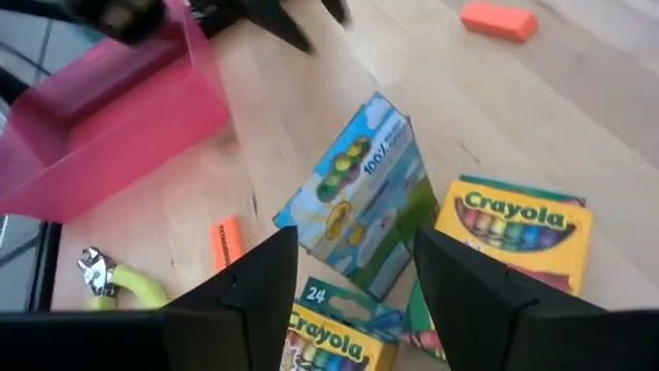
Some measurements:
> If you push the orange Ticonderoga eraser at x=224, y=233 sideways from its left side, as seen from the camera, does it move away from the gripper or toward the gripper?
Toward the gripper
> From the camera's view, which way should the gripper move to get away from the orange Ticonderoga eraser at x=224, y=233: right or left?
Right
